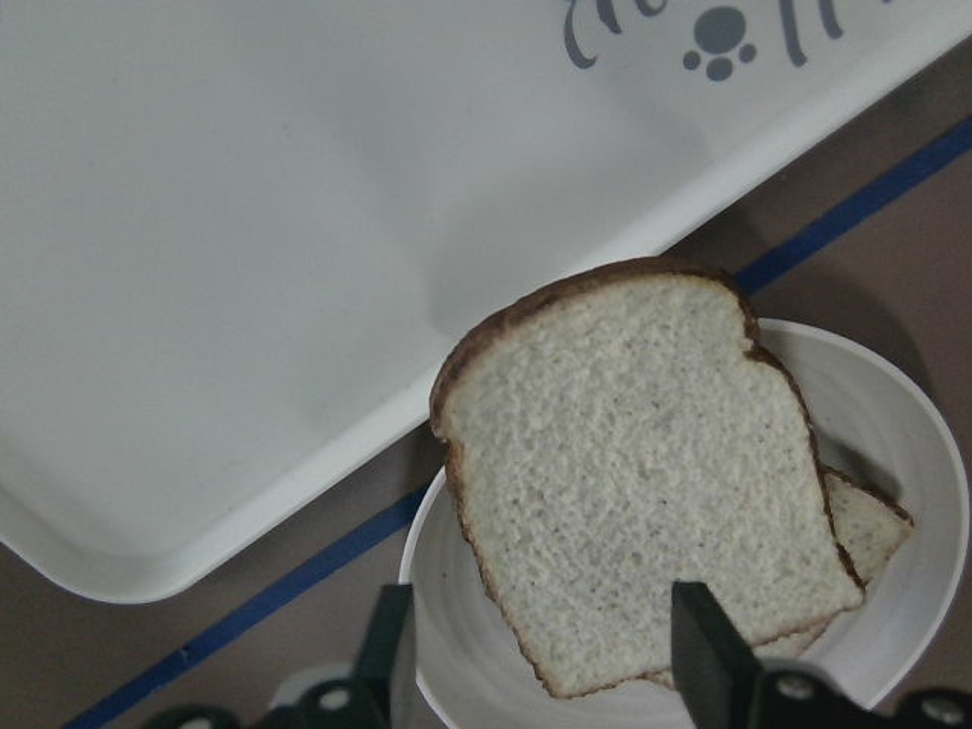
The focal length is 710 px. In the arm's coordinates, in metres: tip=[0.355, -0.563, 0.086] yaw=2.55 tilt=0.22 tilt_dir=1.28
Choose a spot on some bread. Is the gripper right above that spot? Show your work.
Bread: pixel (626, 433)
Going straight down, the gripper lands at: (520, 518)
Error right in the picture: about 0.030 m
Error up in the picture: about 0.026 m
Picture right, in the arm's axes = (cos(yaw), sin(yaw)) = (cos(2.55), sin(2.55)) = (-0.830, 0.558)
Picture up, in the arm's axes = (-sin(yaw), cos(yaw)) = (-0.558, -0.830)
Move = error right * picture right + error up * picture up = 0.030 * (-0.830, 0.558) + 0.026 * (-0.558, -0.830) = (-0.039, -0.005) m
Target = tip + move = (0.355, -0.563) + (-0.039, -0.005) = (0.316, -0.568) m
Length of the move = sqrt((-0.039)^2 + (-0.005)^2) = 0.039 m
Lined up (within 0.02 m)? 0.039 >= 0.02, so no
